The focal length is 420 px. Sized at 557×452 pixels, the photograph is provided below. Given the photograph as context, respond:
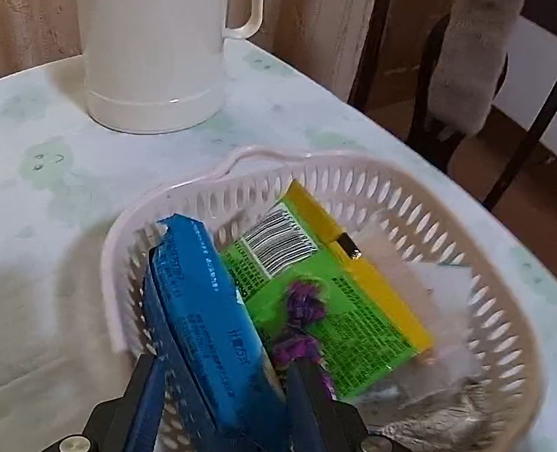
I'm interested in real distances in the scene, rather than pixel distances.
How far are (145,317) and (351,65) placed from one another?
51.23 inches

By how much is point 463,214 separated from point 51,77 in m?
0.408

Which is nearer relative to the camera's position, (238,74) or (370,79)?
(238,74)

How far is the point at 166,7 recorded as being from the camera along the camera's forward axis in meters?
0.262

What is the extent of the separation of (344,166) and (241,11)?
3.044 ft

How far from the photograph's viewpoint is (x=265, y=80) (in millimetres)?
415

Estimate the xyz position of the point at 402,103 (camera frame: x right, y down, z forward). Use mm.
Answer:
(666, -654, 2073)

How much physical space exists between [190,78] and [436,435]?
0.970ft

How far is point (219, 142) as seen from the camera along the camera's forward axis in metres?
0.330

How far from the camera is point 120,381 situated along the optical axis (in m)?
0.187

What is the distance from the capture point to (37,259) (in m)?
0.226

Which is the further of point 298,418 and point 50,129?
point 50,129

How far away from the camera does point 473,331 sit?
18.5cm

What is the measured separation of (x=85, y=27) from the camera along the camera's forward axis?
273mm

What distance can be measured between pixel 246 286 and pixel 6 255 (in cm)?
17.4

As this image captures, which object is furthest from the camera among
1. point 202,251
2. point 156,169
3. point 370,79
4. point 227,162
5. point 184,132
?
point 370,79

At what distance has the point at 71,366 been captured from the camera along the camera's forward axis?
0.186 metres

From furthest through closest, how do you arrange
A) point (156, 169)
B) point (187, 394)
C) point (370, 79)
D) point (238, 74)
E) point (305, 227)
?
point (370, 79) > point (238, 74) > point (156, 169) > point (305, 227) > point (187, 394)

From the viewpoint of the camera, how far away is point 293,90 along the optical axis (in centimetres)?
41.0

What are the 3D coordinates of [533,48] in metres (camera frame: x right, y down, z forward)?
(1.306, -0.908, 1.666)

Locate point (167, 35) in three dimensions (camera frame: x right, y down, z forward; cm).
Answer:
(-7.8, -14.4, 27.8)

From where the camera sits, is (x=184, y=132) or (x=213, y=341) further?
(x=184, y=132)

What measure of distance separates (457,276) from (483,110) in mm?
608
